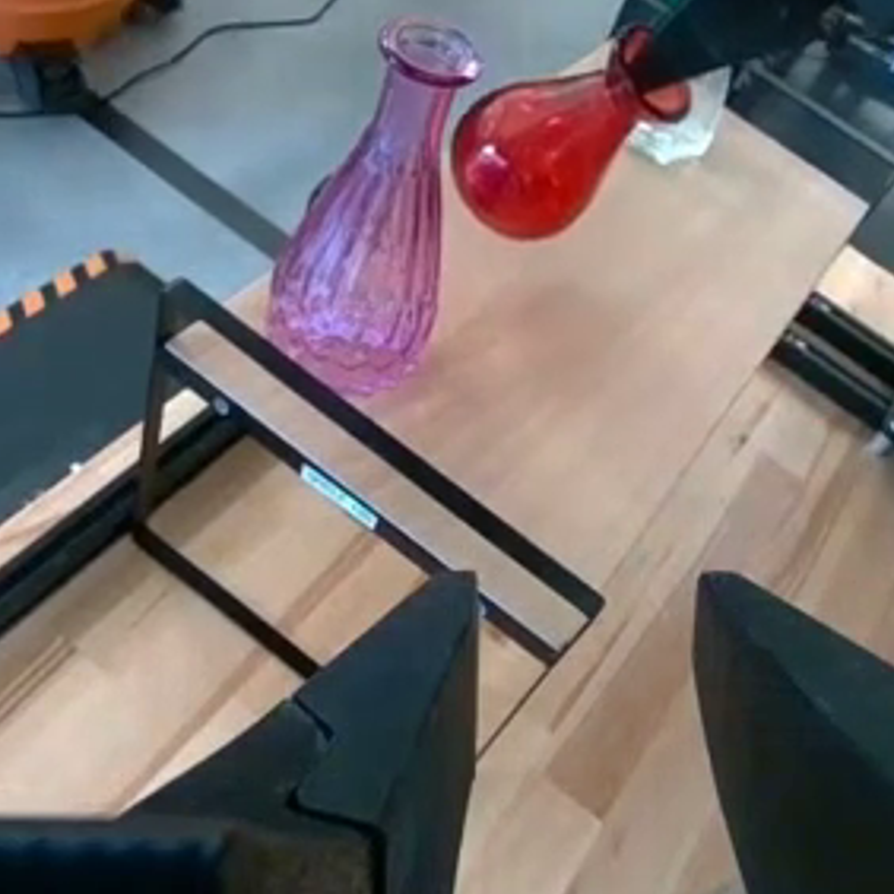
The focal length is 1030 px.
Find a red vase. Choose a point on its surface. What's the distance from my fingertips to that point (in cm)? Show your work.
Where the fingertips would meet: at (602, 619), depth ≈ 11.0 cm
Red vase: at (540, 134), depth ≈ 42.7 cm
Ahead = object depth - fingertip depth = 42.7 - 11.0 = 31.7 cm
Right of the fingertips ≈ 0.4 cm
Down from the fingertips ≈ -14.6 cm
Distance = √(ahead² + right² + down²) = √(31.7² + 0.4² + (-14.6)²) = 34.9 cm
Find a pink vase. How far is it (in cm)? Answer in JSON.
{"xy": [356, 271], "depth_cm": 39.3}
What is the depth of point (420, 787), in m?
0.069
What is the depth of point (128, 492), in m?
0.513
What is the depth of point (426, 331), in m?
0.432
